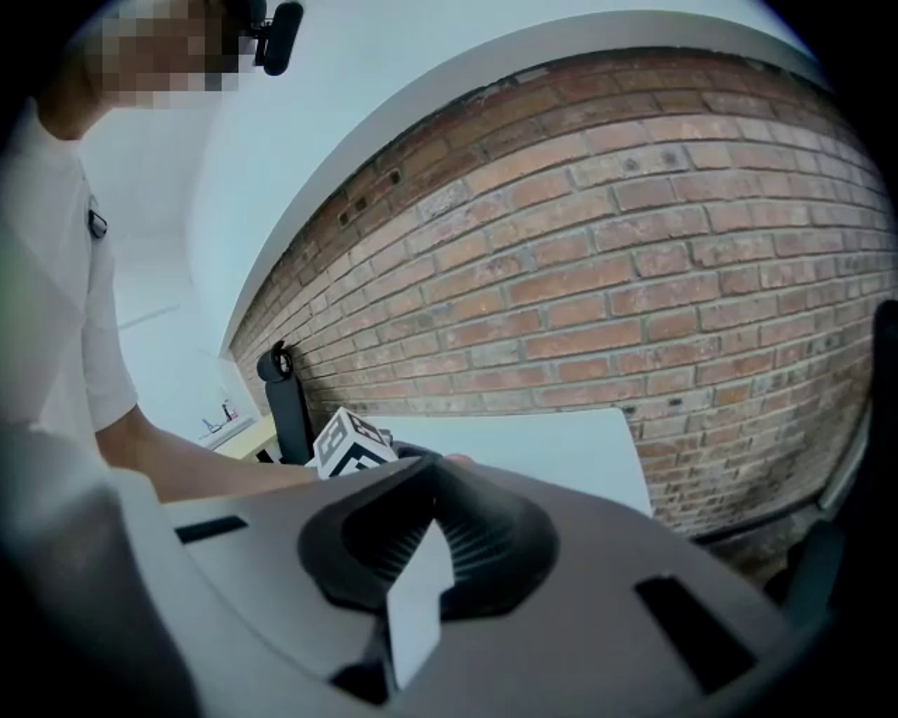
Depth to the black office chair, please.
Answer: 75.9 centimetres
